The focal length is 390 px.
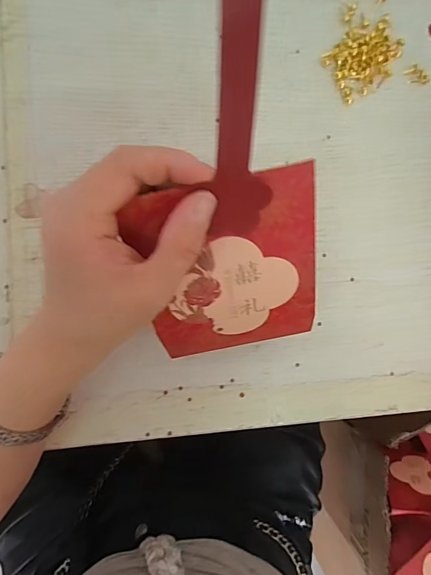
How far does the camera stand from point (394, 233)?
1.057ft

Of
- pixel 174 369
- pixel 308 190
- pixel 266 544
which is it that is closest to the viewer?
pixel 308 190

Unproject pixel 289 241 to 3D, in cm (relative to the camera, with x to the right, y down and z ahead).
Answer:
(4.1, -2.5, 20.9)

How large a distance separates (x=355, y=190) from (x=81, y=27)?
25.9cm

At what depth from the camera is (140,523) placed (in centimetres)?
40.8

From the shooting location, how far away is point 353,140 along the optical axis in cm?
32.4

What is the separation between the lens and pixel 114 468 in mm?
498

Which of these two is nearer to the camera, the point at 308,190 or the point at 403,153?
the point at 308,190

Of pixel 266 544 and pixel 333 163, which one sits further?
pixel 266 544

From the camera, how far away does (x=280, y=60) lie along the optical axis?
12.73 inches

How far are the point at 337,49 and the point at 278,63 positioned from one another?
0.052 m

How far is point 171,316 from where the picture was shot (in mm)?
232

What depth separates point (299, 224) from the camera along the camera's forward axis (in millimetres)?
203

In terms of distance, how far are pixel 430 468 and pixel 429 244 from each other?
1.127ft

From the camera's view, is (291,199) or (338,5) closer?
(291,199)

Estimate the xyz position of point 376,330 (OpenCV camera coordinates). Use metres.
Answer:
(0.135, 0.035, 0.317)

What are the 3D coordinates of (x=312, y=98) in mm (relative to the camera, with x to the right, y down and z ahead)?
(82, -159, 324)

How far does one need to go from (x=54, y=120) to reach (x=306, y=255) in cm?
22.9

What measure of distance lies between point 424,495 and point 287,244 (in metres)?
0.428

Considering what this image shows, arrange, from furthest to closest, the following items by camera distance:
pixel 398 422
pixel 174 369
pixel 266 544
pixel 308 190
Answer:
pixel 398 422 → pixel 266 544 → pixel 174 369 → pixel 308 190

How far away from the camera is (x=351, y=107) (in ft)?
1.062

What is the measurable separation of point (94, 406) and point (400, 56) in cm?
38.0

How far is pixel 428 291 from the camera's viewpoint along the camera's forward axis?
32.3 centimetres
